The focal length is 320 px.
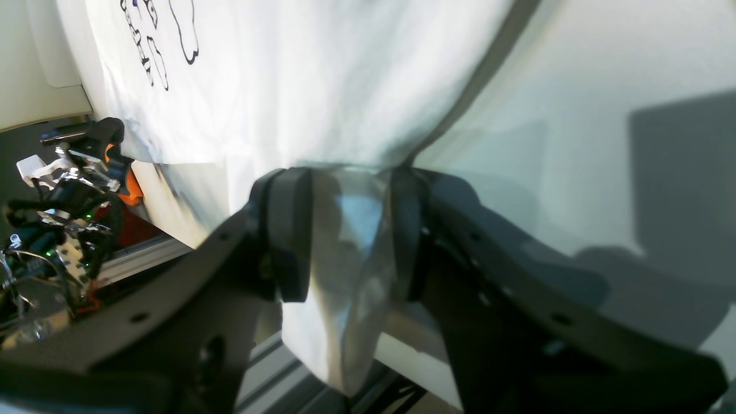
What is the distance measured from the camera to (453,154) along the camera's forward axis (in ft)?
0.307

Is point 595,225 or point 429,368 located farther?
point 429,368

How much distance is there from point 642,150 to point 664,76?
0.051 feet

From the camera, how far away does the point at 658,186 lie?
7.0 cm

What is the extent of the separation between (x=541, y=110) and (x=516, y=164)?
0.052ft

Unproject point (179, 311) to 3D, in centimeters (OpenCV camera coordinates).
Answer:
(-3.5, 1.9, 5.8)

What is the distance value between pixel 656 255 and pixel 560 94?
0.147ft

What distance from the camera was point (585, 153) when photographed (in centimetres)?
7.7

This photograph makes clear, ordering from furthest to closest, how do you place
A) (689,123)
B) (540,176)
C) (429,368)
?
(429,368), (540,176), (689,123)

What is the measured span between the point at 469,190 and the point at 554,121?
0.029 meters

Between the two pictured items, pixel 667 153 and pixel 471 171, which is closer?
pixel 667 153

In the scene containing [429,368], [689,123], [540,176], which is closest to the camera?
[689,123]

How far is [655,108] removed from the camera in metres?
0.065

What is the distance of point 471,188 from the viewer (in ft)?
0.319

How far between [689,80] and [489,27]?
0.041 meters

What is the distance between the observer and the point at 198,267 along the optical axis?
7.0 cm

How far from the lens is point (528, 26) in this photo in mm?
76

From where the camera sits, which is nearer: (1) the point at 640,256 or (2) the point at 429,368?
(1) the point at 640,256

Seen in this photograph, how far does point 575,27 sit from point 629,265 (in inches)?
2.33

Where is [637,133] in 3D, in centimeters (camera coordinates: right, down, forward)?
(6.0, -1.6, 6.9)

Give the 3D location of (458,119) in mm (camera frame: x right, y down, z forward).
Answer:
(26, -25, 89)

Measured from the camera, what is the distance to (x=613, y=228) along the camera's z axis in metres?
0.079

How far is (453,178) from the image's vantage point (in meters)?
0.096
